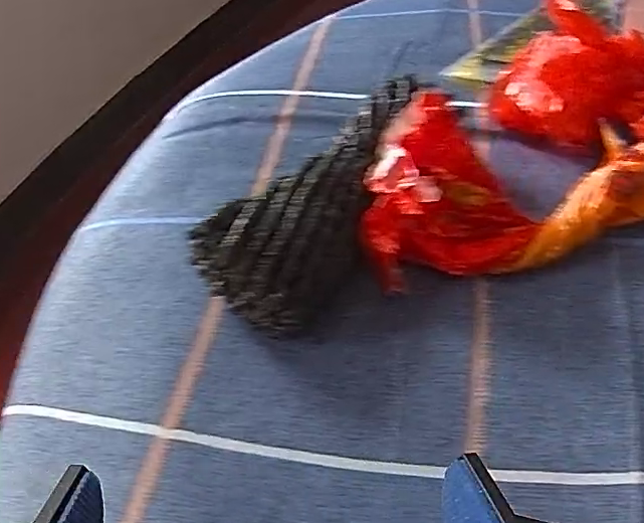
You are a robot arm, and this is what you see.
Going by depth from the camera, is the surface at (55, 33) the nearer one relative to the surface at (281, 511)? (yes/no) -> no
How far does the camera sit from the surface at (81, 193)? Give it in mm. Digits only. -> 1413
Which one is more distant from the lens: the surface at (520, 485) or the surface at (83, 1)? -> surface at (83, 1)
